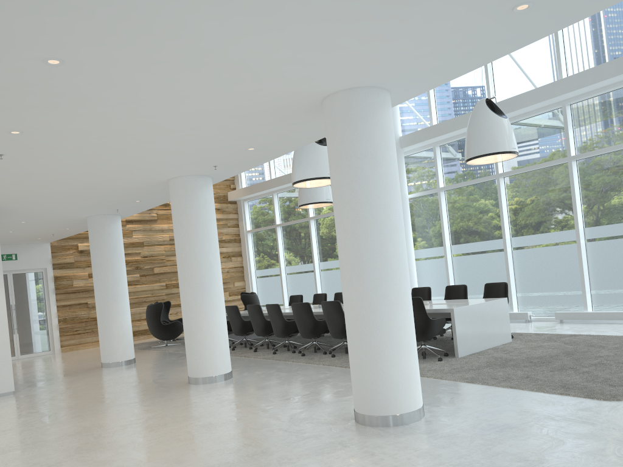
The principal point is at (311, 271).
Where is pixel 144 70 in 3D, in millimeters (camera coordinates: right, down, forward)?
(-1253, -1506, 4047)

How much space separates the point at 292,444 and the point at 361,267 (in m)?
1.67

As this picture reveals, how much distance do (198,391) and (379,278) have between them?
3715 mm

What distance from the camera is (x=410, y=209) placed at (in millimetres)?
13815

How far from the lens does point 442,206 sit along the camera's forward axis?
12.9 meters

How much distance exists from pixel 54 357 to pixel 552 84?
43.1ft

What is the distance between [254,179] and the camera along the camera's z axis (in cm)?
1847

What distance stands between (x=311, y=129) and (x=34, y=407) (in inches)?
214

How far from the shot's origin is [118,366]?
10.9 meters

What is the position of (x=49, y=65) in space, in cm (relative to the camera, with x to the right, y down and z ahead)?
(-185, -145, 380)

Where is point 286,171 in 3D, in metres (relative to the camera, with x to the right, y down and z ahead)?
(-0.81, -3.20, 17.33)

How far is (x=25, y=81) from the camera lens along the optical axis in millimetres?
4033

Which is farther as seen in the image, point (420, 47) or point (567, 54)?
point (567, 54)

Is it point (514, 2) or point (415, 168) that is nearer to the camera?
point (514, 2)

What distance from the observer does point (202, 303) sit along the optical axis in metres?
7.98

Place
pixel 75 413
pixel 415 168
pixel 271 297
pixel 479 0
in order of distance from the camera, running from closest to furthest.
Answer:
pixel 479 0, pixel 75 413, pixel 415 168, pixel 271 297

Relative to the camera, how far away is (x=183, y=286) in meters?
8.05

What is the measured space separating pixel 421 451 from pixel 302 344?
6.37 meters

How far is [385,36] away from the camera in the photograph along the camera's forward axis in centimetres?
389

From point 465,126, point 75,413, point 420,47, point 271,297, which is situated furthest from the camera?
point 271,297

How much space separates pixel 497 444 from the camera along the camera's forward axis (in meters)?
4.14

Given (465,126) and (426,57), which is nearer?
(426,57)

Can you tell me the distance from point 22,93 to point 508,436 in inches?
185
